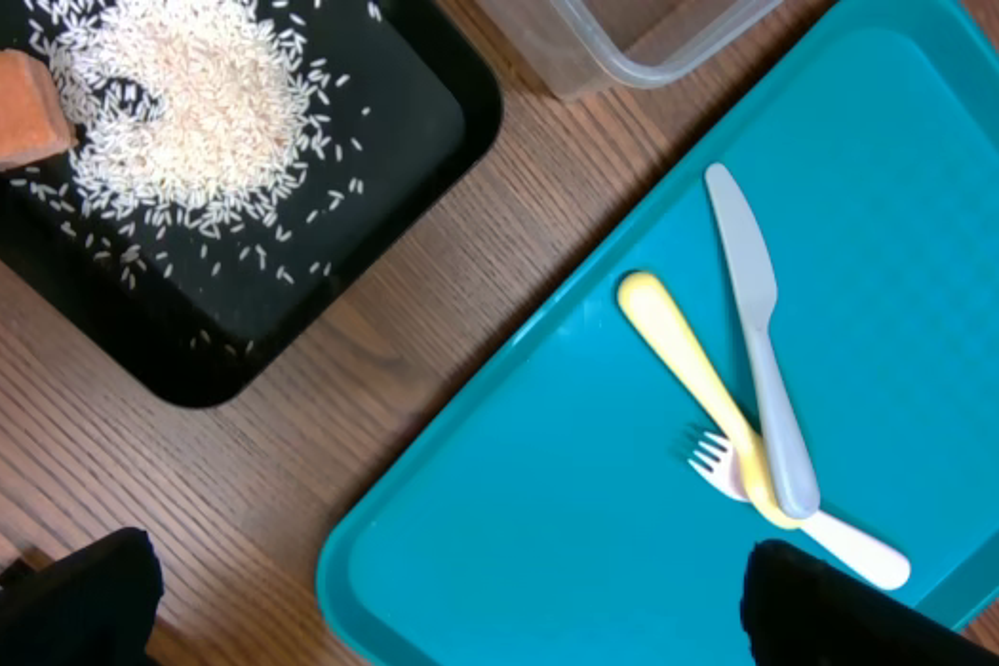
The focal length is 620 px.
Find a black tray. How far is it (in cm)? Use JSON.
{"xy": [423, 82], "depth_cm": 27.1}
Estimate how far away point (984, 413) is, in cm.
33.1
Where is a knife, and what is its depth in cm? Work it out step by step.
Pixel: (748, 263)
Opposite edges: (726, 169), (804, 518)
Size in the image = √((804 − 726)² + (518 − 169)²) = 358 px
True size ≈ 18.0 cm
Distance from the camera = focal length × true size / size in the image = 620 × 18.0 / 358 = 31.2 cm
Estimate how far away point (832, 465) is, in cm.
32.8
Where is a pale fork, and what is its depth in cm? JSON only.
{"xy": [872, 558], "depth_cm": 33.5}
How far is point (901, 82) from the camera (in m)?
0.29
